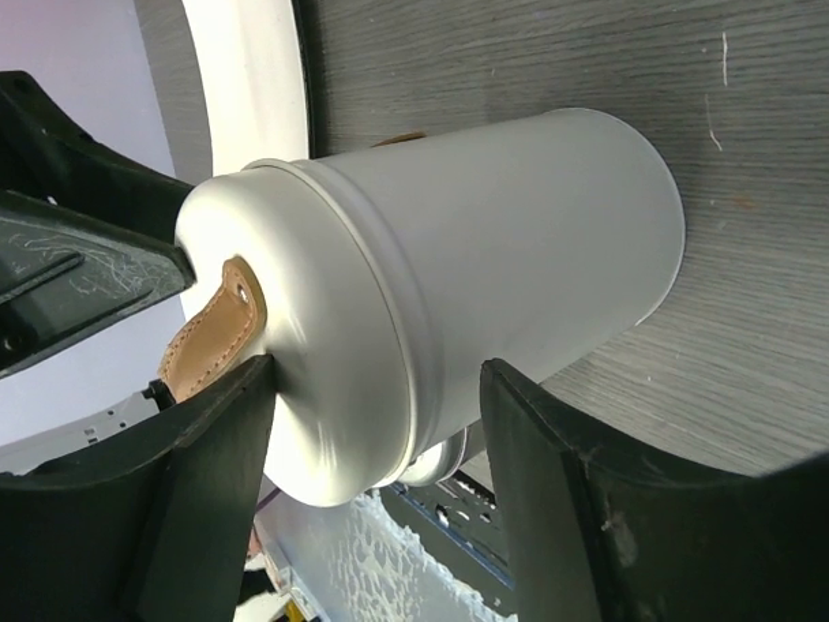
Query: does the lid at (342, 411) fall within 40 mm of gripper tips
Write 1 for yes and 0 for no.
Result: 1
